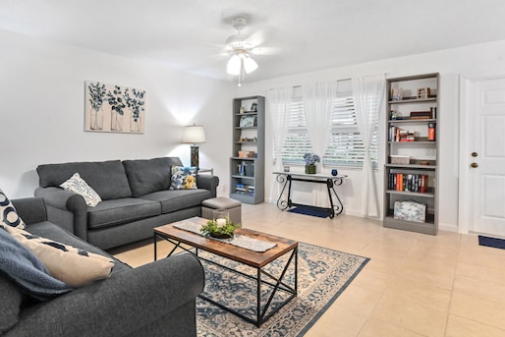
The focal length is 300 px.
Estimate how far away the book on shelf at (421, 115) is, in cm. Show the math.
Edge pixels: (409, 115), (431, 114)
Real size ≈ 30.1 cm
Apparent size = sqrt((431 - 409)^2 + (115 - 114)^2) = 22 px
Depth = focal length * real size / apparent size = 300 * 30.1 / 22 = 410.5 cm
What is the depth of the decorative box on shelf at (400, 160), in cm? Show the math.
Edge pixels: (389, 159), (410, 160)
Real size ≈ 28.5 cm
Apparent size = sqrt((410 - 389)^2 + (160 - 159)^2) = 21 px
Depth = focal length * real size / apparent size = 300 * 28.5 / 21 = 407.1 cm
